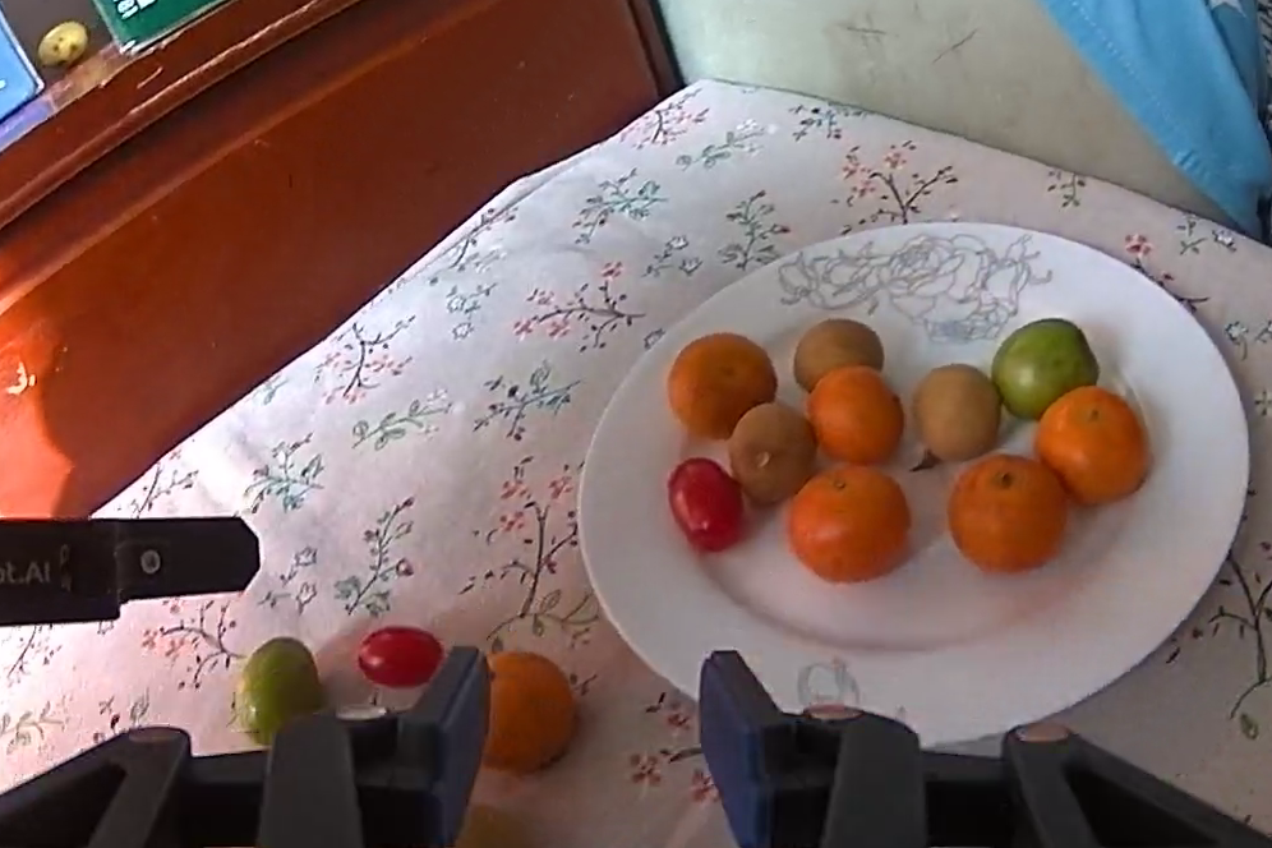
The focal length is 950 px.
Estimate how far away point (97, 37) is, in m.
0.470
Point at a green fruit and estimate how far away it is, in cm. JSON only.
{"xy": [277, 683], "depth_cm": 27.8}
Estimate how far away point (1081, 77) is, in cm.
30.4
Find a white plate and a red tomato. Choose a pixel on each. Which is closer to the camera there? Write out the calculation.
White plate: pixel (920, 649), depth ≈ 22.7 cm
Red tomato: pixel (705, 503), depth ≈ 27.2 cm
Comparison: 22.7 < 27.2
Closer: white plate
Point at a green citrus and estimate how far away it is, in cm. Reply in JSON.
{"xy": [1045, 368], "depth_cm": 24.6}
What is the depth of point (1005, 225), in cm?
31.3
